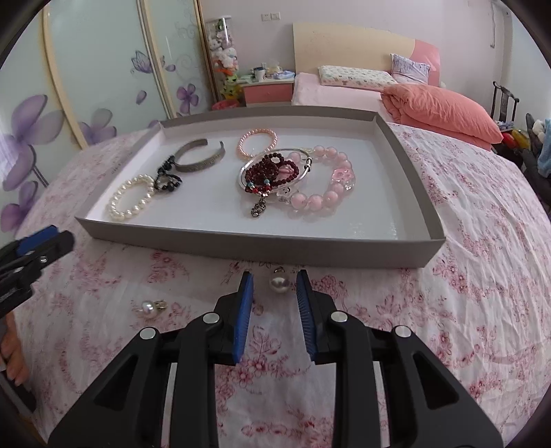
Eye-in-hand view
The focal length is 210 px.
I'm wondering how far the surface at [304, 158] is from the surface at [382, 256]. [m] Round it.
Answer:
~0.12 m
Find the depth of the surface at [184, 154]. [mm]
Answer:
Roughly 248 mm.
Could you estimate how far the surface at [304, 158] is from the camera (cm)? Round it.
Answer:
It's about 20 cm away.
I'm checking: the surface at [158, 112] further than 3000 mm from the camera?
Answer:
No
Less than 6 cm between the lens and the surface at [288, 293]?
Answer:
No
